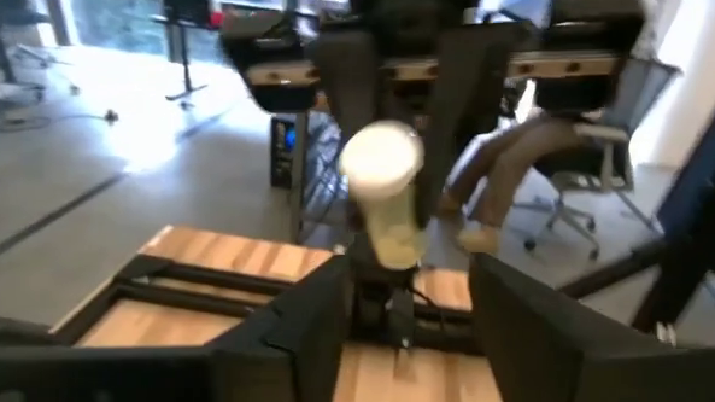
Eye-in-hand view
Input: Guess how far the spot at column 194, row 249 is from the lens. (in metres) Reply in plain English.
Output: Approximately 0.69 m.
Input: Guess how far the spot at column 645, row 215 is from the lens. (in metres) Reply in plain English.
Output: Approximately 2.82 m.
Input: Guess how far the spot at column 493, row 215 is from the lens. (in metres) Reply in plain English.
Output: Approximately 2.24 m.
